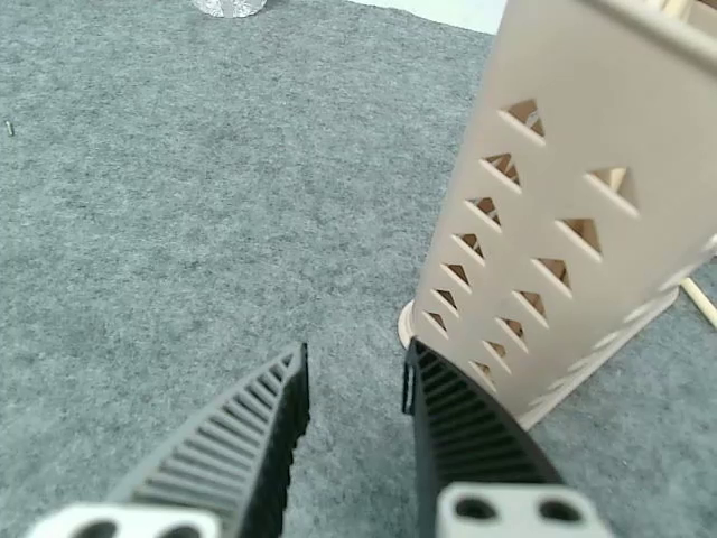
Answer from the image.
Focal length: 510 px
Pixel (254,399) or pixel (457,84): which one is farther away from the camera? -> Pixel (457,84)
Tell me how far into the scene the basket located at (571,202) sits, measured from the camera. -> About 10.4 centimetres
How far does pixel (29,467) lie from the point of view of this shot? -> About 15.9 centimetres
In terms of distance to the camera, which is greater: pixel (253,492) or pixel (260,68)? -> Pixel (260,68)
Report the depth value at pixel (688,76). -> About 7.6 centimetres
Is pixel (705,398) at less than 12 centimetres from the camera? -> No
